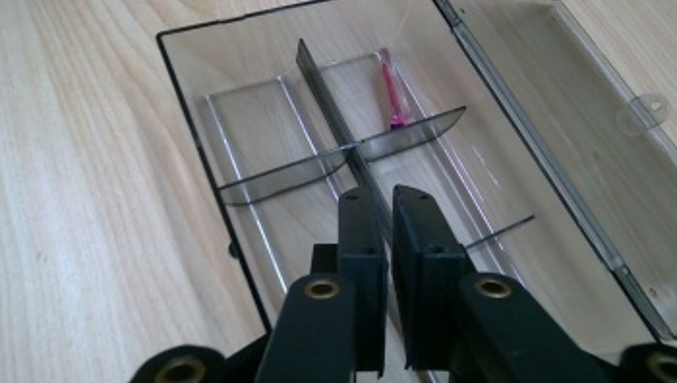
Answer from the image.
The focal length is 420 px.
estimated depth of the point at (149,324) (inches)	6.5
depth to the point at (144,298) (inches)	6.7
lens-to-point at (277,190) distance (inches)	7.4
camera range to the point at (60,175) (inches)	7.2
the point at (550,2) z-depth (inches)	10.9
